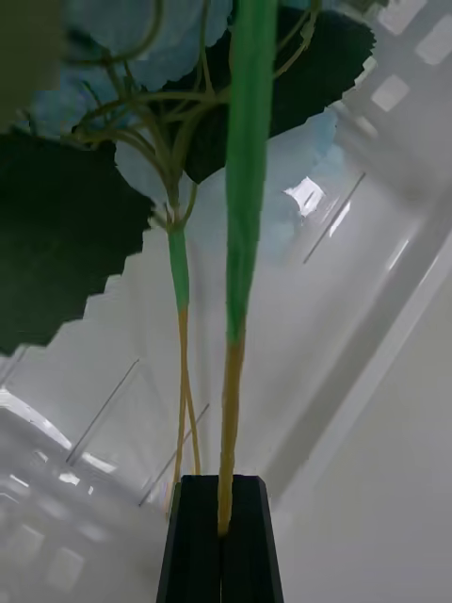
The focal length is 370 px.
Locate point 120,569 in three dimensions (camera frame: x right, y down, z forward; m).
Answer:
(-0.058, 0.151, 0.205)

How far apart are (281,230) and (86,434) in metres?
0.173

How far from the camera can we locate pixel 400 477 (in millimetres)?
251

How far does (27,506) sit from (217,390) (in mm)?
124

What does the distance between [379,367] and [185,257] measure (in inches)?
5.92

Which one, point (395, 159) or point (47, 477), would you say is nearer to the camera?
point (47, 477)

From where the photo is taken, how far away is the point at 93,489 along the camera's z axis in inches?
8.66

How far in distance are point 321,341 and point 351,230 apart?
76mm

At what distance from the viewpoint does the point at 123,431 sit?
0.222 meters

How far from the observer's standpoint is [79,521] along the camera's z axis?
0.214 metres

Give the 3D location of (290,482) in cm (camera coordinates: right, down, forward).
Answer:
(4.4, 11.9, 24.1)

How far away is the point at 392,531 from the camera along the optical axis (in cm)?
25.0

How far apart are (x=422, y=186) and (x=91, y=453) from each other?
0.275m

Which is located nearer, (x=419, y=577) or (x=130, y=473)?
(x=130, y=473)

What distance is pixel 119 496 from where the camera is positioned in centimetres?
22.1

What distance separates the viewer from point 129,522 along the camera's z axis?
220 millimetres

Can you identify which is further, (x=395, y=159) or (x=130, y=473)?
(x=395, y=159)

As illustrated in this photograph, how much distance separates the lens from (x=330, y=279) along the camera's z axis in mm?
240

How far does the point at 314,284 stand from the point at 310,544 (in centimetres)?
17.3

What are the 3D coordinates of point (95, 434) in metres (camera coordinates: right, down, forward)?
(-0.077, 0.080, 0.220)

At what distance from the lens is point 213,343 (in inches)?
9.03
